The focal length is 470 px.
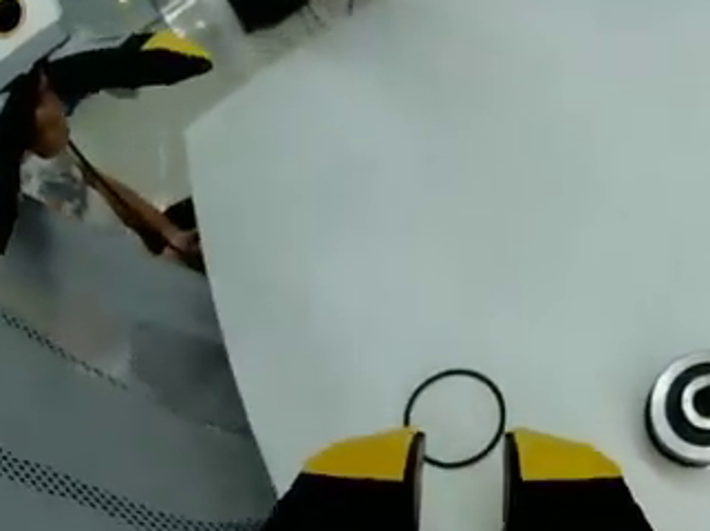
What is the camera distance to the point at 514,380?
0.179m

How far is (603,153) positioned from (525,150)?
0.046 metres

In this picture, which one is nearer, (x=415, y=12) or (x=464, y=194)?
(x=464, y=194)

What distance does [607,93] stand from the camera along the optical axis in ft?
0.804

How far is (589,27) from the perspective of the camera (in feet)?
0.972

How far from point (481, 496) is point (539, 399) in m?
0.045

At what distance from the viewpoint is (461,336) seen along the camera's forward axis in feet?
0.666

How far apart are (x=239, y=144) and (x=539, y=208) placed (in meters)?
0.303

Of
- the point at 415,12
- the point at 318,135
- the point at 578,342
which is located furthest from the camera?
the point at 415,12

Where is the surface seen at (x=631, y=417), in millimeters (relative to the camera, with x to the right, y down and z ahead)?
(99, 61, 145)

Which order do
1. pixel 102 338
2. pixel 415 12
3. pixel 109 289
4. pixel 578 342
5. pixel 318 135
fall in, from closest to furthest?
1. pixel 578 342
2. pixel 102 338
3. pixel 109 289
4. pixel 318 135
5. pixel 415 12

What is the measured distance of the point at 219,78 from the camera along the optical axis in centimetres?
338.4

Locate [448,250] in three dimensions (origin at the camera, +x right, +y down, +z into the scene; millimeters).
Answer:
(48, -8, 235)

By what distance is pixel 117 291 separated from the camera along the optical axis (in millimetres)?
274

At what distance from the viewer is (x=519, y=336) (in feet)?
0.619

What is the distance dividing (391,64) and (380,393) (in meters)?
0.299

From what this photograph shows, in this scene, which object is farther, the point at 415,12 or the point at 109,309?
the point at 415,12

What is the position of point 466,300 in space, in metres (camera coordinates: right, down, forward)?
(0.051, 0.017, 0.213)

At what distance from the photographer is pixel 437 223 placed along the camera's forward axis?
248 millimetres

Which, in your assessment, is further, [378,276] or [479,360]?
[378,276]

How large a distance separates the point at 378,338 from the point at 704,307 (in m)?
0.149

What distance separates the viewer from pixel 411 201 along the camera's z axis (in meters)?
0.268

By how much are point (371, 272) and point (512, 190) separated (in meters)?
0.088
